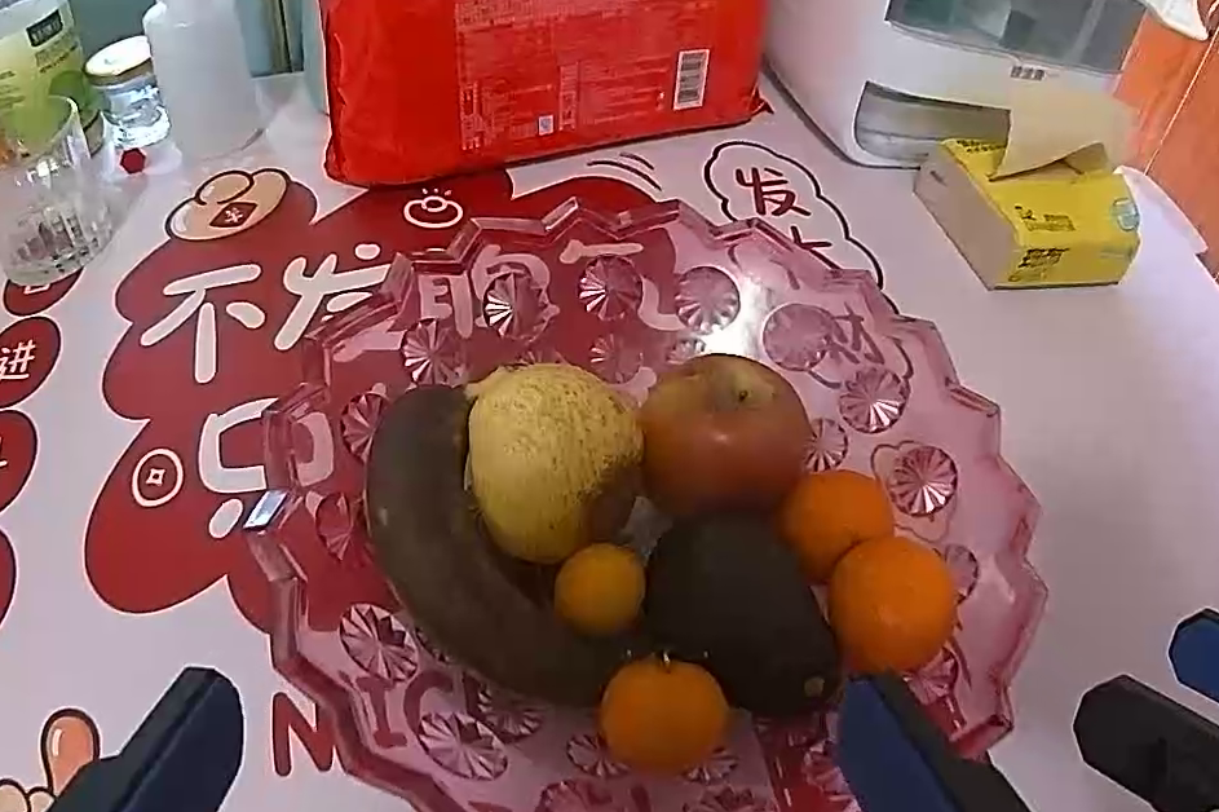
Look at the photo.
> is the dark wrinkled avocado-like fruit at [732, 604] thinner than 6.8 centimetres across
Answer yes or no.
yes
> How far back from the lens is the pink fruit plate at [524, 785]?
~0.219 metres
